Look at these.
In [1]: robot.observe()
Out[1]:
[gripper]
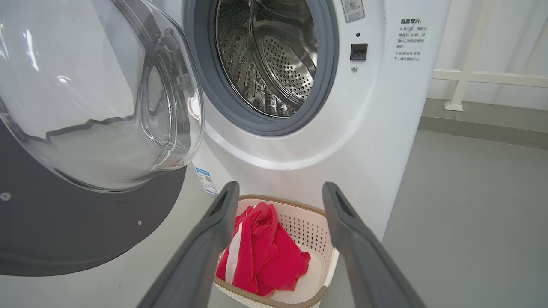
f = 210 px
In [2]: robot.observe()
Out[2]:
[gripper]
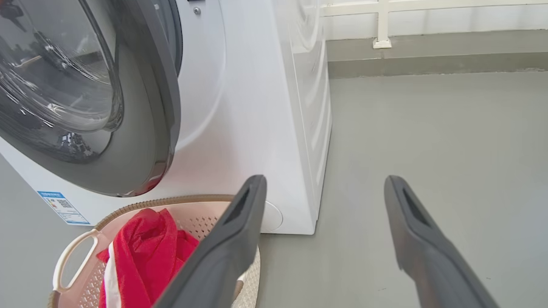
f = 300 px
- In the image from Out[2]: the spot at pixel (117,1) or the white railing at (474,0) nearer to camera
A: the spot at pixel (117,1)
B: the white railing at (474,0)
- A
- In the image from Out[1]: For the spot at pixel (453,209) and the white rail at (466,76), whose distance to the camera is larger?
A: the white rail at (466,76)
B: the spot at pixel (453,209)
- A
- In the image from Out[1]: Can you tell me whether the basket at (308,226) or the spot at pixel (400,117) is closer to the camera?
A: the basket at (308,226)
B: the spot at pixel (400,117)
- B
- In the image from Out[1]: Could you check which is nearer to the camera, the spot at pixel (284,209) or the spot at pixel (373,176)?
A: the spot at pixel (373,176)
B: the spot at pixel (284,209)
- A
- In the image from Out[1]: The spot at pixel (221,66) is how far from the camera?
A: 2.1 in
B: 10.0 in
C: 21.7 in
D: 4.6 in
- C
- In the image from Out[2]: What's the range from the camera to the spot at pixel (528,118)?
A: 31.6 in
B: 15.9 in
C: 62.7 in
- A
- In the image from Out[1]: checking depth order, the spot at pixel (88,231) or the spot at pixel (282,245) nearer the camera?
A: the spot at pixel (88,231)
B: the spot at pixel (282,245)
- A
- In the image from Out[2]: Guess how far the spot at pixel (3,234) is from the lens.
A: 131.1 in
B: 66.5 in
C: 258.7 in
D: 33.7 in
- D
